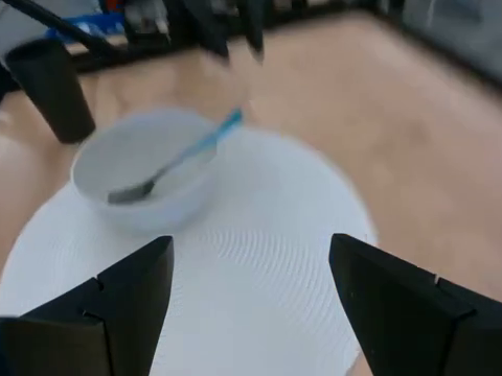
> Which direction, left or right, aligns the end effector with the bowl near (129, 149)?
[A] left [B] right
A
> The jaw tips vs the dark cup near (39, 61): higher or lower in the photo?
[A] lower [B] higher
A
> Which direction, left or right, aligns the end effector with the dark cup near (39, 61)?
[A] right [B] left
B
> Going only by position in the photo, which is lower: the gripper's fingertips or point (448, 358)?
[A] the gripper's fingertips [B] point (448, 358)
B
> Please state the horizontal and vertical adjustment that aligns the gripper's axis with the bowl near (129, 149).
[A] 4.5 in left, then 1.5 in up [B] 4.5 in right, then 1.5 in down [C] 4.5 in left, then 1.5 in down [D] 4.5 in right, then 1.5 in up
C
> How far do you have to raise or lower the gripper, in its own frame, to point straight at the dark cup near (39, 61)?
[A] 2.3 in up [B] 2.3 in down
A
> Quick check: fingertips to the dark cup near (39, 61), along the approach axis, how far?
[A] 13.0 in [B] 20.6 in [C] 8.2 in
A
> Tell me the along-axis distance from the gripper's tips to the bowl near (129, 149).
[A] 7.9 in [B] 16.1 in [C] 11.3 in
C
